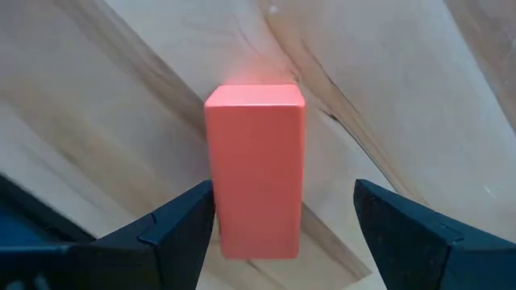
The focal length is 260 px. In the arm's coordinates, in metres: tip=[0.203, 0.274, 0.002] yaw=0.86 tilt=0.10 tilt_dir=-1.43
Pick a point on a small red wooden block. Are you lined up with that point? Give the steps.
Small red wooden block: pixel (254, 171)
Where the gripper would land: (287, 190)
Error right in the picture: about -0.012 m
Error up in the picture: about 0.020 m
Picture right, in the arm's axes = (cos(yaw), sin(yaw)) = (cos(0.86), sin(0.86)) = (0.652, 0.758)
Picture up, in the arm's axes = (-sin(yaw), cos(yaw)) = (-0.758, 0.652)
Move = error right * picture right + error up * picture up = -0.012 * (0.652, 0.758) + 0.020 * (-0.758, 0.652) = (-0.023, 0.004) m
Goal = tip + move = (0.203, 0.274) + (-0.023, 0.004) = (0.180, 0.278) m
Distance to move = sqrt((-0.023)^2 + 0.004^2) = 0.023 m
Lined up (within 0.02 m)? 0.023 >= 0.02, so no
